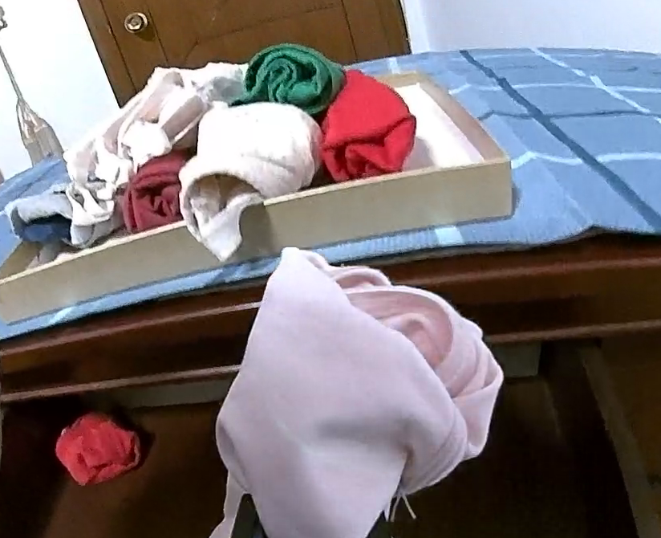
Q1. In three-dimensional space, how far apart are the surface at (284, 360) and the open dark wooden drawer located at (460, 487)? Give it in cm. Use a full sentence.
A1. distance from the surface at (284, 360) to the open dark wooden drawer located at (460, 487) is roughly 22.5 centimetres

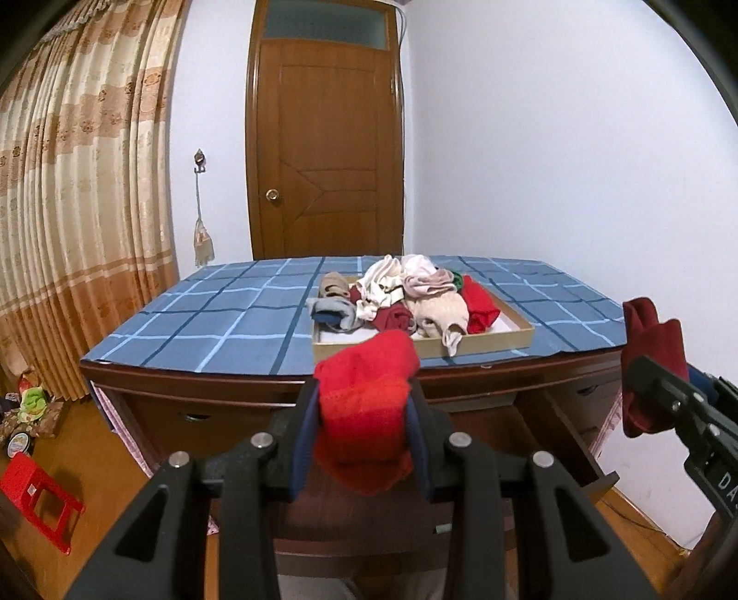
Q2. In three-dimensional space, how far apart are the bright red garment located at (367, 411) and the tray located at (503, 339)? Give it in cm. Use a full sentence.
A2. distance from the bright red garment located at (367, 411) to the tray located at (503, 339) is roughly 30.6 centimetres

